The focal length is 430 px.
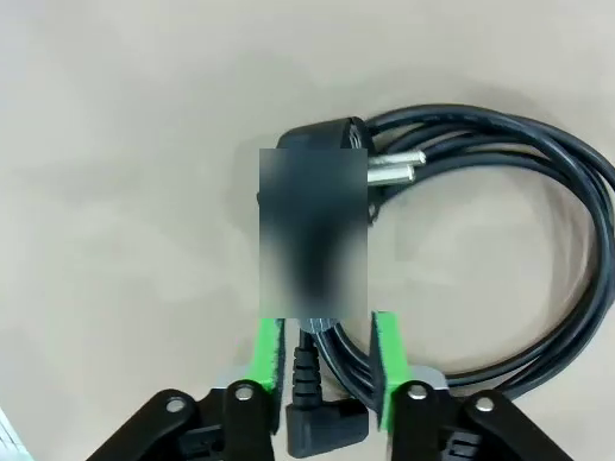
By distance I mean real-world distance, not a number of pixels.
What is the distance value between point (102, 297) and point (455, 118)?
0.594ft

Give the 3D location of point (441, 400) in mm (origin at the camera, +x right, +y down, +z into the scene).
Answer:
(35, 44, 102)

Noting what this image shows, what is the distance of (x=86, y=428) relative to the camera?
0.769ft

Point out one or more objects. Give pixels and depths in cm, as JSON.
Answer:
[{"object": "small angled plug", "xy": [318, 427], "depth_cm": 17.1}]

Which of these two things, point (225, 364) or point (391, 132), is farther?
point (225, 364)

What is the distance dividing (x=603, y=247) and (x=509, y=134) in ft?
0.217

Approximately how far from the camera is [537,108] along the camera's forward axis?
0.501ft

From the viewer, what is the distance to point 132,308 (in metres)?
0.198

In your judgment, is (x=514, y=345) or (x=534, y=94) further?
(x=514, y=345)

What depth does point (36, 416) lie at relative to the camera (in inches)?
9.39

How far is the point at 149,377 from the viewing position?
21.2 cm

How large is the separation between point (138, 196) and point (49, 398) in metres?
0.164

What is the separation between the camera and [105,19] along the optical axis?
0.505 ft

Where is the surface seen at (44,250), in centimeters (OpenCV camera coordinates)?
(-13.5, 1.0, 19.3)

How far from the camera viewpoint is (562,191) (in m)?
0.163

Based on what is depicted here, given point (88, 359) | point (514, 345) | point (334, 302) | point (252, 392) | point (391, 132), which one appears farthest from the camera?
point (88, 359)

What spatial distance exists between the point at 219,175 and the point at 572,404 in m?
0.226

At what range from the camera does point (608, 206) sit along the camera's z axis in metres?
0.153
